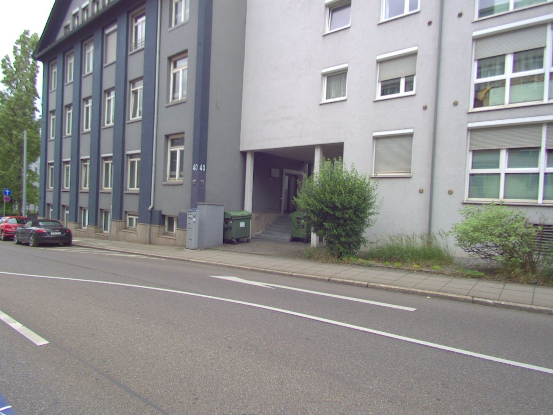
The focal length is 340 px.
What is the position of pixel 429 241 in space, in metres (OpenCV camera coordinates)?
(4.37, 0.95, 10.28)

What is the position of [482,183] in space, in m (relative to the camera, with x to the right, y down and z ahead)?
(6.28, -0.71, 11.09)

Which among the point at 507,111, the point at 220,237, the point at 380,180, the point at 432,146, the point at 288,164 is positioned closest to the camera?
the point at 507,111

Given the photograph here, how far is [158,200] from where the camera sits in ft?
54.9

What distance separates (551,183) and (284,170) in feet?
40.0

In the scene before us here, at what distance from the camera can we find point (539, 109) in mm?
10127

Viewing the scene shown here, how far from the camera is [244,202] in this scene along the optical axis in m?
17.0

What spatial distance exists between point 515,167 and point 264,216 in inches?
436

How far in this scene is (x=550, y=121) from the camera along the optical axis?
1013cm

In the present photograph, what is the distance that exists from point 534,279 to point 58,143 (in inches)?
1088

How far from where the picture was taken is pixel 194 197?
48.7 feet

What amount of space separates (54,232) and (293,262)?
41.0ft

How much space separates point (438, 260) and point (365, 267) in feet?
6.60

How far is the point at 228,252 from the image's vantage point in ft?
44.4

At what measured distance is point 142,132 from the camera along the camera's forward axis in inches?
679

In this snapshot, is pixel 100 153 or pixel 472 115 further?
pixel 100 153

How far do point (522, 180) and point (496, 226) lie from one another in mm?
3198

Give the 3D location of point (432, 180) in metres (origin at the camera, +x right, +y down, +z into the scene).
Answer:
(5.04, -0.86, 11.61)

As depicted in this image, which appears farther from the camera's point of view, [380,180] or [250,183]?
[250,183]

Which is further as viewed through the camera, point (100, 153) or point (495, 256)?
point (100, 153)

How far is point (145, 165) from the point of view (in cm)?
1716

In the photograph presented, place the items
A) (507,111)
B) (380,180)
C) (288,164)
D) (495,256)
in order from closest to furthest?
(495,256)
(507,111)
(380,180)
(288,164)

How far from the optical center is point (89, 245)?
1708cm
